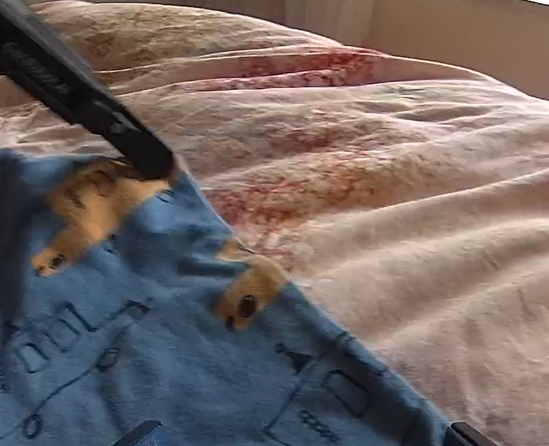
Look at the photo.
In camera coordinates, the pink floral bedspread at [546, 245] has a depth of 0.226 m.
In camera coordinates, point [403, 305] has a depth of 0.207 m.
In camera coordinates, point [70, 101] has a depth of 0.194 m.
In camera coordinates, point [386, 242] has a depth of 0.243 m.
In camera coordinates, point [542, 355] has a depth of 0.176 m.
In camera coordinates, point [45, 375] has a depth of 0.182 m.
